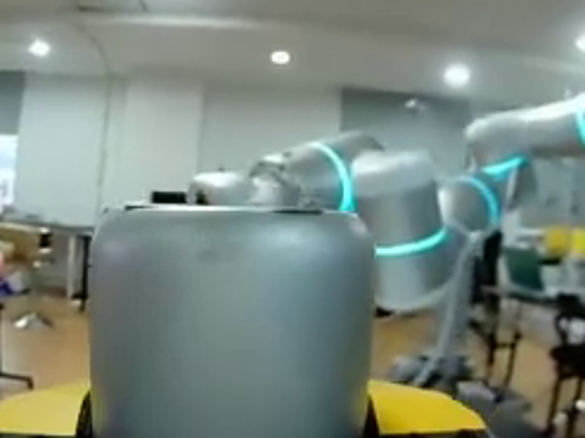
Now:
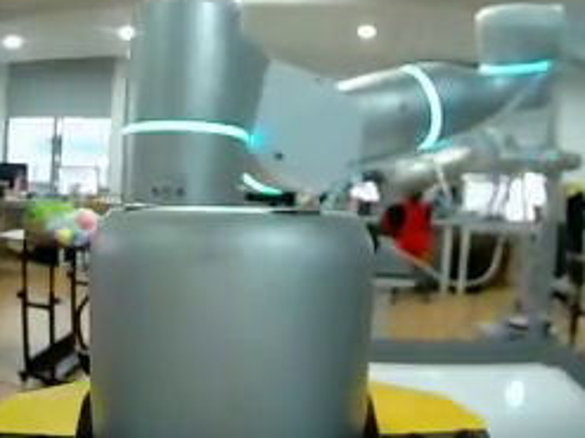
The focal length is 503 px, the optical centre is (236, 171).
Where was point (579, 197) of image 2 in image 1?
[496, 232]
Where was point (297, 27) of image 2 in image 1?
[210, 49]
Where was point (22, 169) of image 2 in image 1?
out of view
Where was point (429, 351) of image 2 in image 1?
hidden
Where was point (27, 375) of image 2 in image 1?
out of view
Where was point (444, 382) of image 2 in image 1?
out of view
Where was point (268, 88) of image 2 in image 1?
moved
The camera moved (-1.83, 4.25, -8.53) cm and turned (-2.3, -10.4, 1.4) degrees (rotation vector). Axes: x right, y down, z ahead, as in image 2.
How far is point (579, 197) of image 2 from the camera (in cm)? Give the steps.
Same point in image 1: (496, 232)
Lens distortion: too large to triangulate
Depth ≈ 361.2 cm
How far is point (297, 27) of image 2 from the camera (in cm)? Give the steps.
Same point in image 1: (210, 49)
Lens distortion: small
Corrected for the turn = (210, 49) rotated by (2.3, 10.4, -1.4) degrees = (299, 26)
Parallax in x = 299 - 297 = 2 px, too small to triangulate
Depth ≈ 452.8 cm
